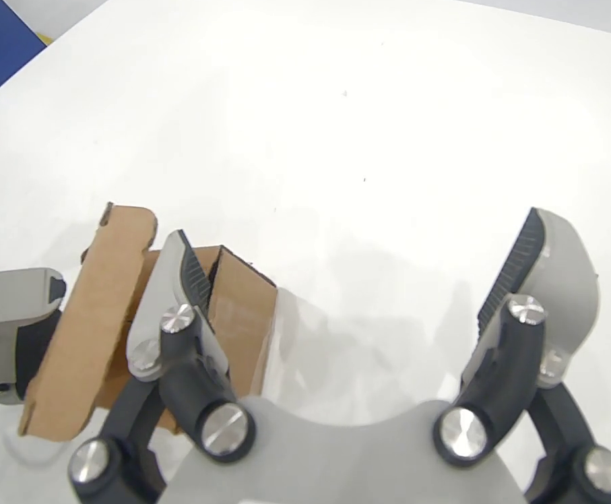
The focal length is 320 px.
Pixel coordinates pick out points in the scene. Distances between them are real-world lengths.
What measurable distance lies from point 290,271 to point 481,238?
0.456 feet

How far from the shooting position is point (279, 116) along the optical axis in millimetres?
308

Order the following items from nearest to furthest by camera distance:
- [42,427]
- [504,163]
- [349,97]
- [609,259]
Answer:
1. [42,427]
2. [609,259]
3. [504,163]
4. [349,97]

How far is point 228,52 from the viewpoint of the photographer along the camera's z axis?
37.3 cm

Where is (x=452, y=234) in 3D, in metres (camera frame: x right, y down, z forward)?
(0.108, -0.012, 0.222)

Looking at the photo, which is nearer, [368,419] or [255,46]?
[368,419]

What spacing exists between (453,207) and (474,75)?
148 millimetres

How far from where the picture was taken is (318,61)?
328 mm

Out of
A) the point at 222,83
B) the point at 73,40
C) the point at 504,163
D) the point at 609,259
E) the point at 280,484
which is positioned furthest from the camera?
the point at 73,40

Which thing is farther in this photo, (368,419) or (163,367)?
(368,419)

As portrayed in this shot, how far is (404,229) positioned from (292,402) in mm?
138

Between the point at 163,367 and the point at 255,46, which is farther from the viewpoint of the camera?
the point at 255,46

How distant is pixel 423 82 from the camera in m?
0.282

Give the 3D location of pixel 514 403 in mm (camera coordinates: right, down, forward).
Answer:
(40, 29, 60)

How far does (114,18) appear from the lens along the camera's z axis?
48.4 centimetres

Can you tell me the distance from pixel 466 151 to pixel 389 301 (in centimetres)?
13.9

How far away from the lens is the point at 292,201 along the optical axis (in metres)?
0.266

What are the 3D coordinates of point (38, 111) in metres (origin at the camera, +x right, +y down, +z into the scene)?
(-0.354, -0.185, 0.422)

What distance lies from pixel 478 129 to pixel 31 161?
0.485m

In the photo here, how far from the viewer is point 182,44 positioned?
1.327ft

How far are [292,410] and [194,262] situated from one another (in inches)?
5.41

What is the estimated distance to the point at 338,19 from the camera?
1.149 feet

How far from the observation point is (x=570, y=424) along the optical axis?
7.1cm
